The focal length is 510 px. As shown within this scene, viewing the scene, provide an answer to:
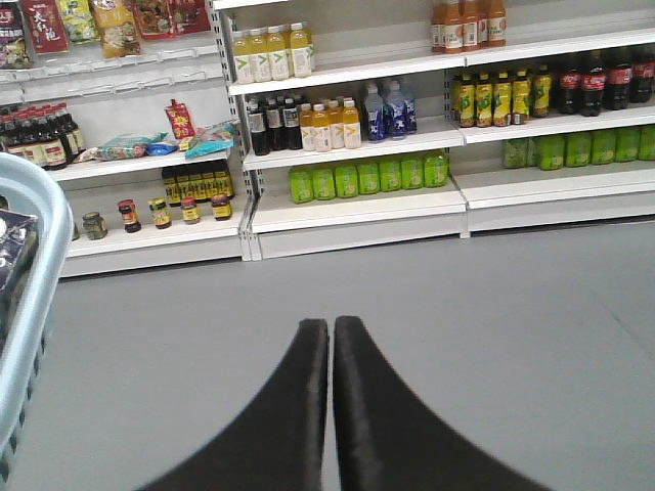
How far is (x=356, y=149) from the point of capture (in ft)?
6.614

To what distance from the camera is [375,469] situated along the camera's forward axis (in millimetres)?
62

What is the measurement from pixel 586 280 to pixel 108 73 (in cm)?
205.9

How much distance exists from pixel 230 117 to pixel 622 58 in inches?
65.22

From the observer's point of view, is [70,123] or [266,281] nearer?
[266,281]

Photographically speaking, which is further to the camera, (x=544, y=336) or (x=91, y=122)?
(x=91, y=122)

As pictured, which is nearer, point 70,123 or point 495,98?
point 495,98

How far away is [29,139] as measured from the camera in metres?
2.050

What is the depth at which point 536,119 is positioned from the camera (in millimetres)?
2065

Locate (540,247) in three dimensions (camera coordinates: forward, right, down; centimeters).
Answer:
(198.1, 84.1, 7.3)

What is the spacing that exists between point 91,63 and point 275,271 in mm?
1178

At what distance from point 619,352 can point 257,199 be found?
1562mm

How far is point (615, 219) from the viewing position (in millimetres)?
2087

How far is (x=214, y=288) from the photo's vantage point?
2007mm

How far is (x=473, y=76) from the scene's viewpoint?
6.769 ft

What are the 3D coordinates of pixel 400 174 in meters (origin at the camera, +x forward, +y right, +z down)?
(2.204, 0.328, -0.237)

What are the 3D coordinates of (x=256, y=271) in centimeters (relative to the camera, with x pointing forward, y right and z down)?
(208.5, -28.5, 17.8)

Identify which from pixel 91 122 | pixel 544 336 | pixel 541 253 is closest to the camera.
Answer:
pixel 544 336

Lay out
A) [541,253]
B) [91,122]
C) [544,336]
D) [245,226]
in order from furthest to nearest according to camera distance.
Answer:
[91,122] > [245,226] > [541,253] > [544,336]

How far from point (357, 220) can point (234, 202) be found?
2.004ft

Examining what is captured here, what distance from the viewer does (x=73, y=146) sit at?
218.3cm

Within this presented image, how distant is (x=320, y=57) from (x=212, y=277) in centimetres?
104.0

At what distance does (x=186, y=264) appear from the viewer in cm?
221.5
